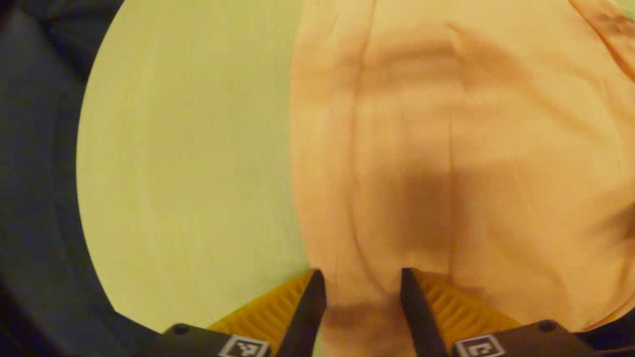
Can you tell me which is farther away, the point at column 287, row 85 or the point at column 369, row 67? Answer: The point at column 287, row 85
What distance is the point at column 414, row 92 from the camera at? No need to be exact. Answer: About 13 cm
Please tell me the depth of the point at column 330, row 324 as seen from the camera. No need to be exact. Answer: About 15 cm
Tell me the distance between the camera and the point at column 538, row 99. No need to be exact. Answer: About 10 cm
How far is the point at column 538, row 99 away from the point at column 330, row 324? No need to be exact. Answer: About 20 cm
